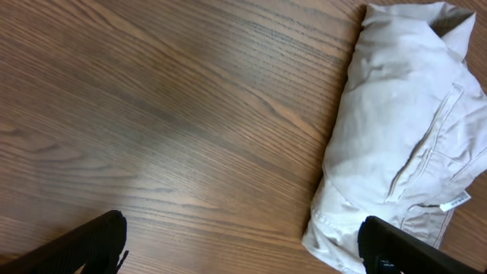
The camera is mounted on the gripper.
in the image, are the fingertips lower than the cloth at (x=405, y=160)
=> yes
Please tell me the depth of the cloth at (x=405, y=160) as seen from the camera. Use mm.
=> 269 millimeters
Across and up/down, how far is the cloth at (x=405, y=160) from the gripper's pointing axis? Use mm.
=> right: 177 millimeters and down: 68 millimeters
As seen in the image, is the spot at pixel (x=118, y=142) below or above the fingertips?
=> above
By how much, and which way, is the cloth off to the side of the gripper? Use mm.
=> right: 177 millimeters
